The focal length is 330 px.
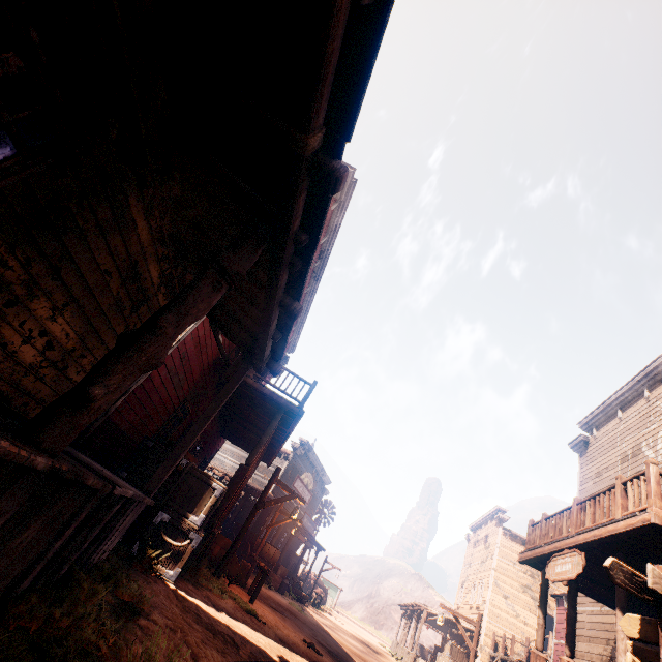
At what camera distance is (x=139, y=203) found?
161 inches

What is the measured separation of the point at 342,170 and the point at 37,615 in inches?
161

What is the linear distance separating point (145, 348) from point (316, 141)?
2.01 m

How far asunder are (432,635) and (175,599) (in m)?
69.9

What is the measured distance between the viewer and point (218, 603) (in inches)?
277

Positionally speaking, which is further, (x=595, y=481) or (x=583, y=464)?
(x=583, y=464)

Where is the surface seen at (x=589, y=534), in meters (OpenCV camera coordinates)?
(5.75, 4.53, 7.37)

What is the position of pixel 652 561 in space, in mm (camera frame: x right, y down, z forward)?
(6849, 4908, 7059)

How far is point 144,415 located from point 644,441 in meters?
16.5

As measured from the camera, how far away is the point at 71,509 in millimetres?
2648

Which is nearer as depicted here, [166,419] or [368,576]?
[166,419]

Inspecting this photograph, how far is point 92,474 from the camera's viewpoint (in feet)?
9.32

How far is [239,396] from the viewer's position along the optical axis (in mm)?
12234

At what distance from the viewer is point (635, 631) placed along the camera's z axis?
13.9ft

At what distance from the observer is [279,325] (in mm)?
5094

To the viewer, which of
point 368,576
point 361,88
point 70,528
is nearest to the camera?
point 361,88

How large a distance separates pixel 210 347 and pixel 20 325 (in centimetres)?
599

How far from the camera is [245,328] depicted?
604 centimetres

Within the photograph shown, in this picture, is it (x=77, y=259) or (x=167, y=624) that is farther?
(x=167, y=624)

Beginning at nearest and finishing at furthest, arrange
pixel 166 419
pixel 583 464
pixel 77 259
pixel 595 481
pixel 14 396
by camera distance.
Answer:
pixel 77 259
pixel 14 396
pixel 166 419
pixel 595 481
pixel 583 464

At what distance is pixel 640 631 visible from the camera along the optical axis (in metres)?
4.18

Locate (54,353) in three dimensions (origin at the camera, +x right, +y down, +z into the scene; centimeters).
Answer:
(-350, 28, 419)

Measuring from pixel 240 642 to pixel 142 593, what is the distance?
194 centimetres
